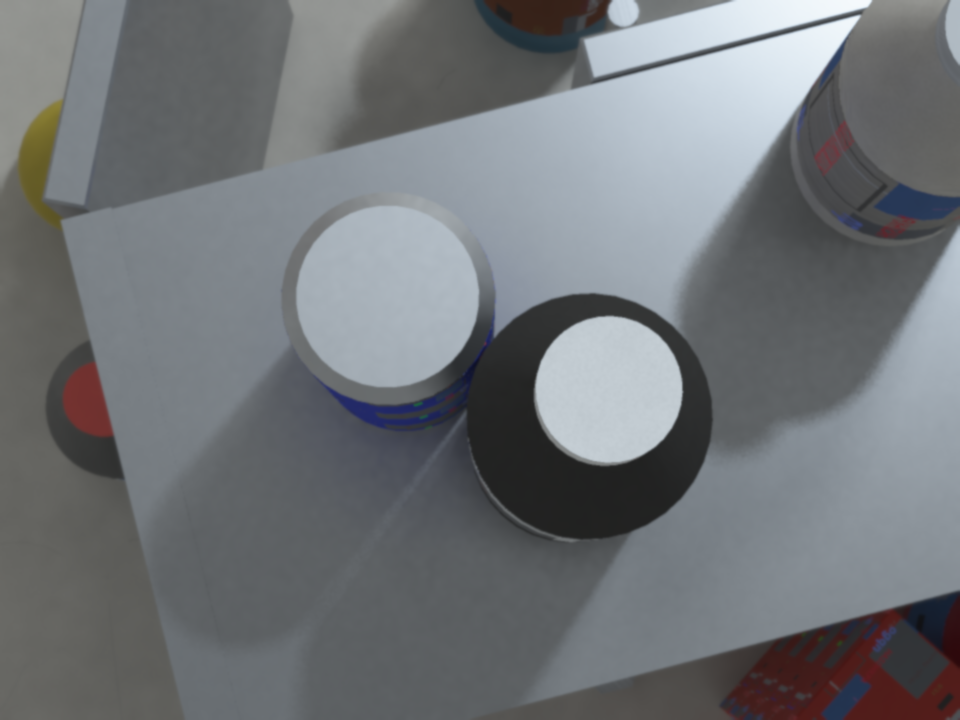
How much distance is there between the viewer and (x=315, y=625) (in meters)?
0.721

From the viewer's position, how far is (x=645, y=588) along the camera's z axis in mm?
721

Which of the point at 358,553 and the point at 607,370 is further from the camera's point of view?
the point at 358,553

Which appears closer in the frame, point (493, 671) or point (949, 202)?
point (949, 202)

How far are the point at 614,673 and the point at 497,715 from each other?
0.418m

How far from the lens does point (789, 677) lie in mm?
1004

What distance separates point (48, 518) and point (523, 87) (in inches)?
11.97

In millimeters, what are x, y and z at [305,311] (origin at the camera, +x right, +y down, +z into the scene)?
(-43, -12, 594)

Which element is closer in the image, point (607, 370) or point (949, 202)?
point (607, 370)

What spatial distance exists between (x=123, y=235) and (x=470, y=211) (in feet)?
0.345

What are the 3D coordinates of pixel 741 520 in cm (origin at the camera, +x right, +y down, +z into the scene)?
(7.8, 4.8, 72.3)

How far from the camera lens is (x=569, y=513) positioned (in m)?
0.571

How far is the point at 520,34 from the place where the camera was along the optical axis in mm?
1125

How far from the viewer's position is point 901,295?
0.728 metres

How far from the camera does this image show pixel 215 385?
0.727 metres

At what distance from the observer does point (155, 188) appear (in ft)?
2.788

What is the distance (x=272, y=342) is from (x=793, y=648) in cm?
41.0
